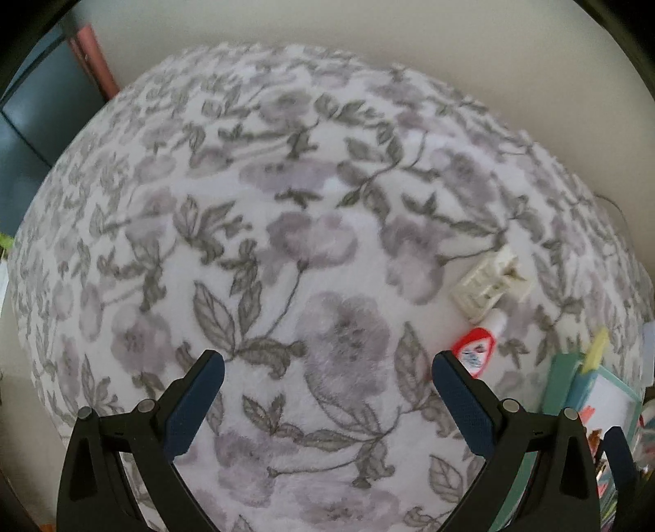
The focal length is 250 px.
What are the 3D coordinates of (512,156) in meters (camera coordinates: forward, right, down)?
(0.212, 0.223, -0.150)

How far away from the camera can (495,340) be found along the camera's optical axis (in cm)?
14.4

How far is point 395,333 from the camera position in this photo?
0.534ft

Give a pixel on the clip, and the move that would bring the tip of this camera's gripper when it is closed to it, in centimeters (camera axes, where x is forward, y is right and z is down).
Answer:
[489, 287], offset (3.0, 12.2, -3.0)

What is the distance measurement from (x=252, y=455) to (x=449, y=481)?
0.486 ft

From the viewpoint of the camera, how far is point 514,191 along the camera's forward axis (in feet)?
0.645

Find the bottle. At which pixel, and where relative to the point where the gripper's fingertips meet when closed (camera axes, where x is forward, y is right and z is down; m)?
(477,348), offset (0.010, 0.100, 0.009)

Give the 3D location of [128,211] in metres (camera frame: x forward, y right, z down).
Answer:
(0.195, -0.206, -0.073)

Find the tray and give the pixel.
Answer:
(589, 393)

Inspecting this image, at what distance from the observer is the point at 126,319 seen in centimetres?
16.4

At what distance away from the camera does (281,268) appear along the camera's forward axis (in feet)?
0.577

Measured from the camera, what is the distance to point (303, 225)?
0.185 m

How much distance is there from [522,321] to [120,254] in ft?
1.206

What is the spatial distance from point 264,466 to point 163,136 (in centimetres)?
36.2

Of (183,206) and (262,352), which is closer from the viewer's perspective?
(262,352)

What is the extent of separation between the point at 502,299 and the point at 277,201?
20.0 cm

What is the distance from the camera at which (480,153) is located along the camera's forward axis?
20.9 centimetres

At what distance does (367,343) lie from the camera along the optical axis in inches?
6.35

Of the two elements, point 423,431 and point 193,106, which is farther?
point 193,106

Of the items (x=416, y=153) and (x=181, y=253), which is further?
(x=416, y=153)
